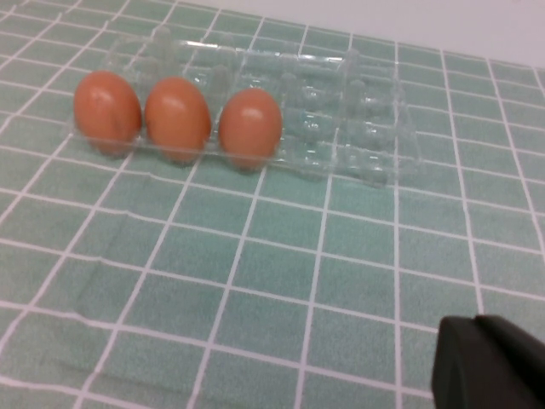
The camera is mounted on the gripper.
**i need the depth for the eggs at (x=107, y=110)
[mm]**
Approximately 320 mm.

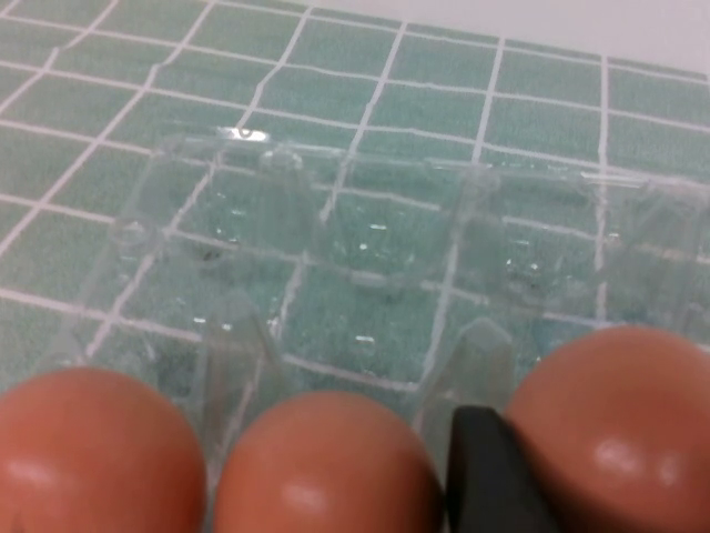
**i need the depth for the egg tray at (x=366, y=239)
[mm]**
Approximately 226 mm.

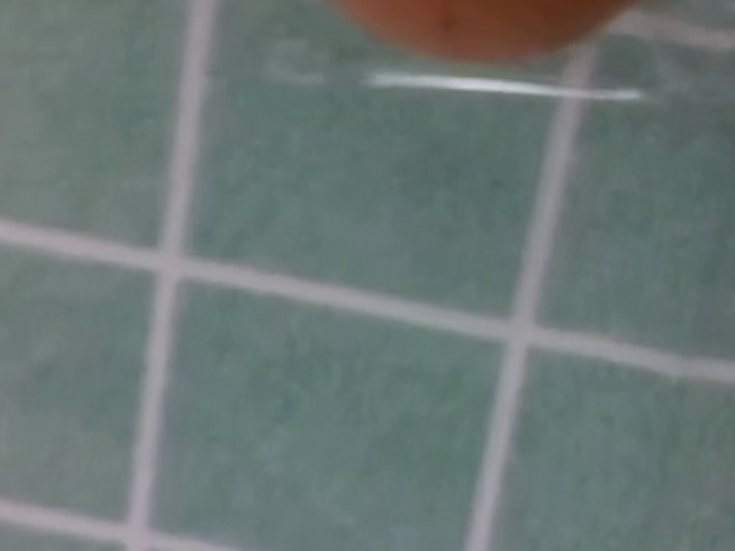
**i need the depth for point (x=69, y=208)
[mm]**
Approximately 184 mm.

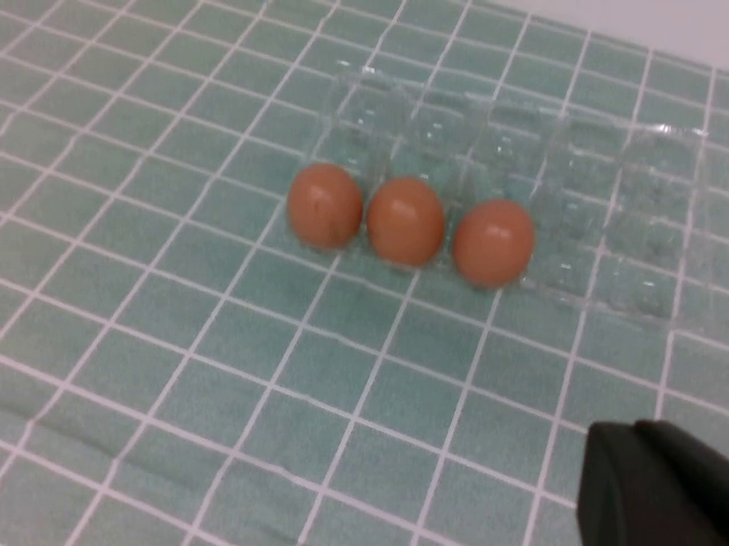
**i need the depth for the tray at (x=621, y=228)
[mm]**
Approximately 424 mm.

